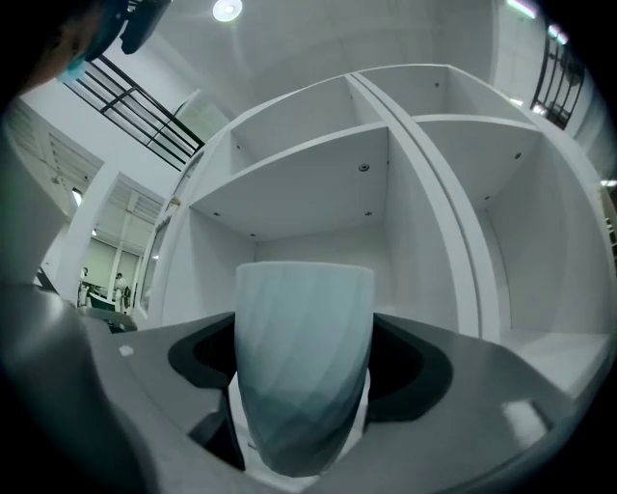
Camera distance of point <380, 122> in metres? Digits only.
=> 0.130
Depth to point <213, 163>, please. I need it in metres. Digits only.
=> 0.327
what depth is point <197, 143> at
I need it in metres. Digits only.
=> 1.702
